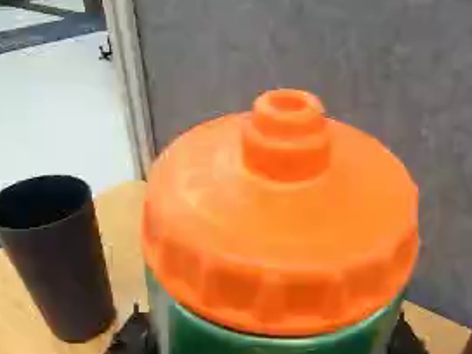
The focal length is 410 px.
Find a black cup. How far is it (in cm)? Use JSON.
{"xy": [75, 311], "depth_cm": 42.6}
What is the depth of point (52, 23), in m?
4.51
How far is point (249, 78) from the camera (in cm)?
52.4
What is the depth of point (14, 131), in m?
2.45
